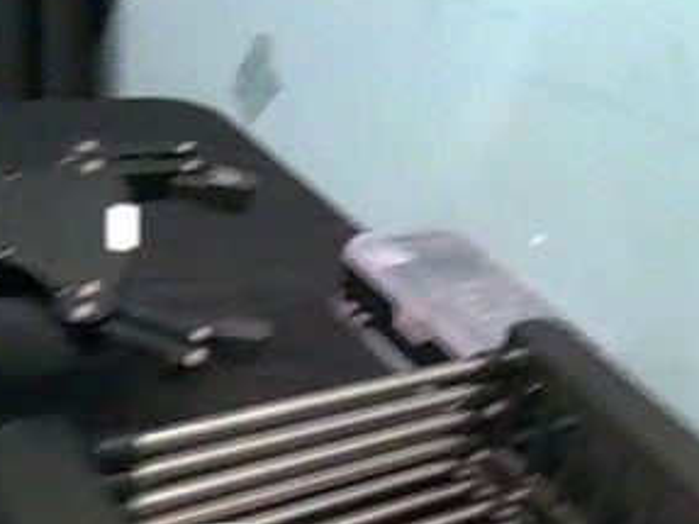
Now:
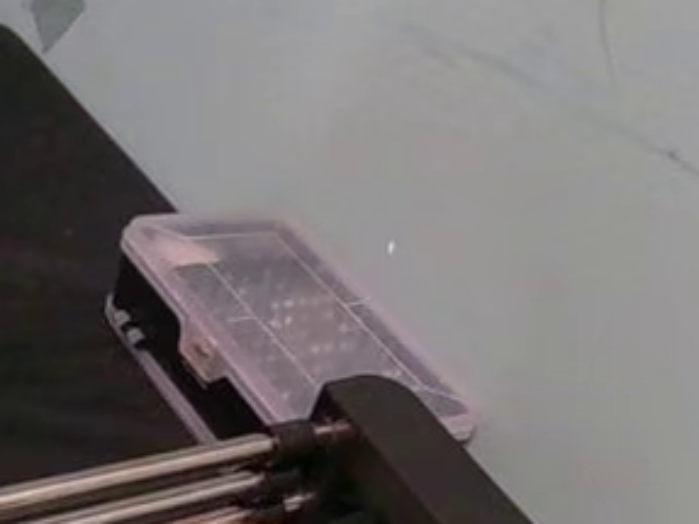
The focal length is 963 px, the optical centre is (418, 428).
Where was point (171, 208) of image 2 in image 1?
[367, 228]
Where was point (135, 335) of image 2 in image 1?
[362, 317]
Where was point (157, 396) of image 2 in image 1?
[378, 361]
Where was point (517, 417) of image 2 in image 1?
[644, 350]
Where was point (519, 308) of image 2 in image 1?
[639, 269]
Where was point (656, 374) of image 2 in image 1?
out of view
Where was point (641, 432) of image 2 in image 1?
out of view
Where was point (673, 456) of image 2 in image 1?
out of view
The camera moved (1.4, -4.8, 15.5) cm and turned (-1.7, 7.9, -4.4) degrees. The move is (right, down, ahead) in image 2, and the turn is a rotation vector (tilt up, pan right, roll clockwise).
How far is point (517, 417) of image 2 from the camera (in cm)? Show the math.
Match in image 1: (644, 350)
Lens distortion: small
With the camera's turn undone = (644, 350) rotated by (1.7, -7.9, 4.4) degrees = (514, 335)
Shift in y = 335 − 417 = -82 px
Pixels from centre = 335 − 428 = -93 px
Depth = (focal length × move down − pixels from centre × move ahead) ÷ shift = (963 × (-4.8) − (-93) × 15.5) ÷ (-82) = (-4622.4 − (-1441.5)) ÷ (-82) = -3180.9 ÷ (-82) = 38.8 cm
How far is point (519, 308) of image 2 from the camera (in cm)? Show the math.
Match in image 1: (639, 269)
Lens distortion: small
With the camera's turn undone = (639, 269) rotated by (1.7, -7.9, 4.4) degrees = (516, 256)
Shift in y = 256 − 308 = -52 px
Pixels from centre = 256 − 428 = -172 px
Depth = (focal length × move down − pixels from centre × move ahead) ÷ shift = (963 × (-4.8) − (-172) × 15.5) ÷ (-52) = (-4622.4 − (-2666)) ÷ (-52) = -1956.4 ÷ (-52) = 37.6 cm
